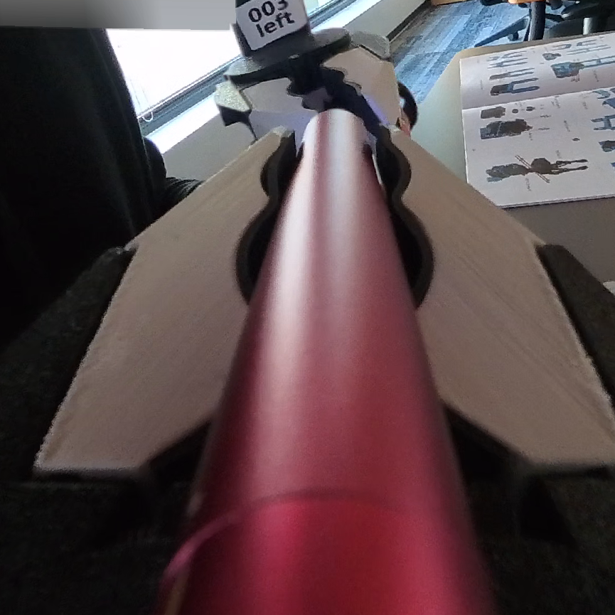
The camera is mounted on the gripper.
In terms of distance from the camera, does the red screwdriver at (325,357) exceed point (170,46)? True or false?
false

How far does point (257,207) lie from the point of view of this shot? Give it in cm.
I'd say 10 cm.

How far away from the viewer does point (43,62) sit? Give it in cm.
31 cm from the camera.

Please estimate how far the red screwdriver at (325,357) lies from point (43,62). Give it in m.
It comes to 0.32 m.

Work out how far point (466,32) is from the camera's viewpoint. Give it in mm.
The camera is 3629 mm from point (466,32).

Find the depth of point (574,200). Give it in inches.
Depth: 15 in.

